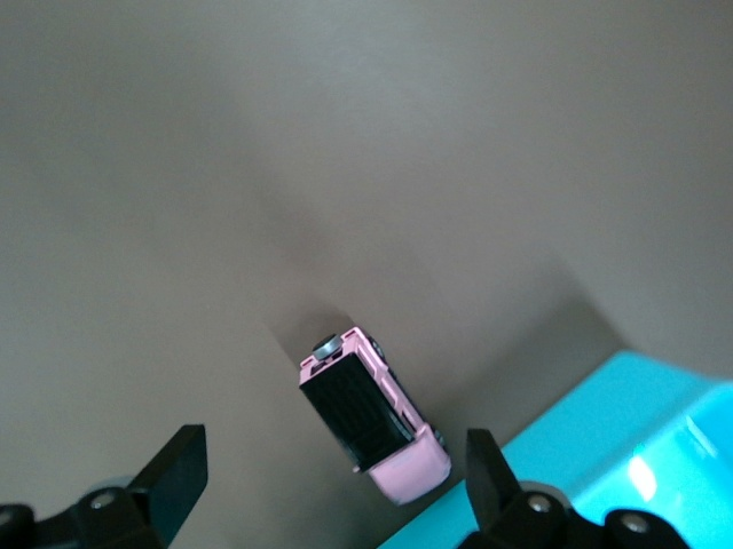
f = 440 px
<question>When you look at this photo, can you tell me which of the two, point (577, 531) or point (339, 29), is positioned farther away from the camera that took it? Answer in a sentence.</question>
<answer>Point (339, 29) is further away.</answer>
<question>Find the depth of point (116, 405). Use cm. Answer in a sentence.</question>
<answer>Point (116, 405) sits about 33.4 centimetres away.</answer>
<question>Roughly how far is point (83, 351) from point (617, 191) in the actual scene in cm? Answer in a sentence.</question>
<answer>My estimate is 40.7 centimetres.</answer>
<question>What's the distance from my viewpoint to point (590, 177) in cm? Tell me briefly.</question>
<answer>30.7 centimetres from the camera.</answer>
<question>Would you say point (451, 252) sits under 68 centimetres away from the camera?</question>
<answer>yes</answer>
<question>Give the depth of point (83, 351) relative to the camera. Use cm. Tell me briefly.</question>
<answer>Looks like 33.1 centimetres.</answer>
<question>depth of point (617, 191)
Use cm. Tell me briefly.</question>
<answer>Estimated at 30.7 centimetres.</answer>
